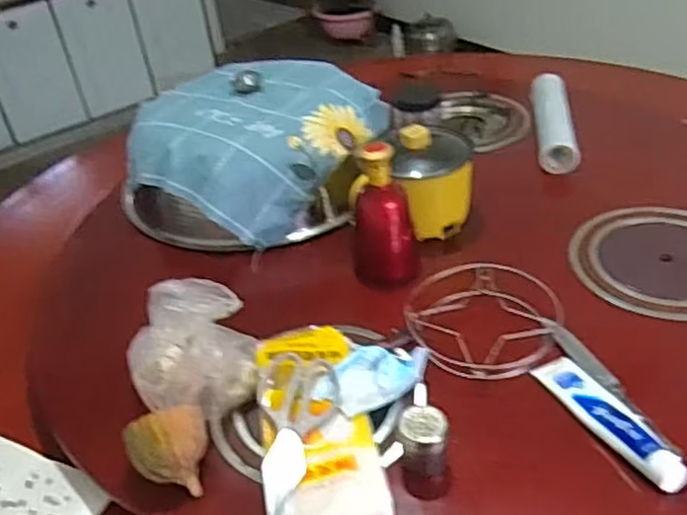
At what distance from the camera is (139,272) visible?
1.15 m

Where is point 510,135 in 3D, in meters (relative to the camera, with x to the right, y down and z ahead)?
(0.315, -0.229, 1.307)

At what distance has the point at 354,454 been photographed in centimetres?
75.2

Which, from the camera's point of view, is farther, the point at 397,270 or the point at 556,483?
the point at 397,270

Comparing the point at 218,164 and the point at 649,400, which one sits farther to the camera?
the point at 218,164

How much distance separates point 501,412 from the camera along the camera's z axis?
2.686 ft

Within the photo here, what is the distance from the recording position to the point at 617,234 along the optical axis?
102.8 cm

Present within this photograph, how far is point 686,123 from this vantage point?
52.61 inches

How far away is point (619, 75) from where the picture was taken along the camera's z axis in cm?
152.7

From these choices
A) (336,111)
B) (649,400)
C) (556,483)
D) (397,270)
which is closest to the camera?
(556,483)

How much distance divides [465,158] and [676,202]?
14.75 inches

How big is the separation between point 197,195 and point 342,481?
531 millimetres

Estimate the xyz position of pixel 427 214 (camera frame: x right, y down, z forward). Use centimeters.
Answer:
(12.9, -6.6, 106.5)

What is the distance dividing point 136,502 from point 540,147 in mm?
846

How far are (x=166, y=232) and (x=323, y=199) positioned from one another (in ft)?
0.89

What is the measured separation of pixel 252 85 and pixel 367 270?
1.387ft

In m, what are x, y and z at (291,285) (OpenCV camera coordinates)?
(-0.080, 0.044, 1.076)

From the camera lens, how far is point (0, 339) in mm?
1199

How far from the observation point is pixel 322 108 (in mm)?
1159

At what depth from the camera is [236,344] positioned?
0.90m

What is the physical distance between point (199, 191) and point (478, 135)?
1.804 ft

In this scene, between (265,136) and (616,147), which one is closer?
(265,136)

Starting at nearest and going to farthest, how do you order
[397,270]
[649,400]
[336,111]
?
[649,400]
[397,270]
[336,111]
